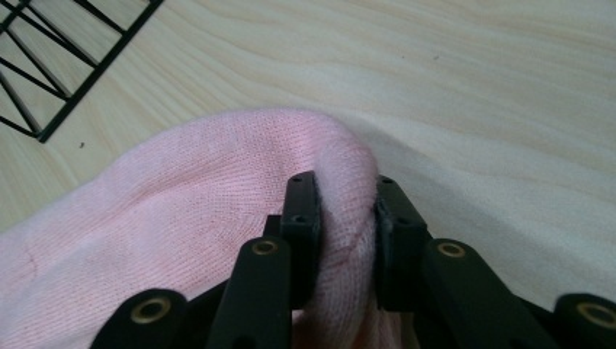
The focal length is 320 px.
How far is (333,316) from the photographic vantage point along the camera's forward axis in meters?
0.075

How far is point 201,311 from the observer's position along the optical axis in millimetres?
61

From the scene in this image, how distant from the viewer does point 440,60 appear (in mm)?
136

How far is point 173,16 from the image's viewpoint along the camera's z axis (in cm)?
22.0

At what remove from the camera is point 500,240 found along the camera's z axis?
105 millimetres

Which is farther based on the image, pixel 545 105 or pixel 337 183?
pixel 545 105

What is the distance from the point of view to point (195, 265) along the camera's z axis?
0.104 m

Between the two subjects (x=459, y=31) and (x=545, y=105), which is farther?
(x=459, y=31)

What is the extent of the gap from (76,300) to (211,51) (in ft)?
0.479

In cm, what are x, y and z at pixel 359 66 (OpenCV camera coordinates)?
(2.5, -5.1, 14.9)

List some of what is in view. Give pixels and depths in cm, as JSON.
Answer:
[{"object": "pink knit", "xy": [218, 218], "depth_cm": 11.3}]

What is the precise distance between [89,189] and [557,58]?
20.5 cm

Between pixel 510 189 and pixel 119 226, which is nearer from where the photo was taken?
pixel 510 189

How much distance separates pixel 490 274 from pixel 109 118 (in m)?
0.225

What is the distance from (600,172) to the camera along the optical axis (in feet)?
0.332

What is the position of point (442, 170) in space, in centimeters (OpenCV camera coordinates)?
(5.1, -0.1, 11.9)

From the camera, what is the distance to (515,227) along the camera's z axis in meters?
0.104

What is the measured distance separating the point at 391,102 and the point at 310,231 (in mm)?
85
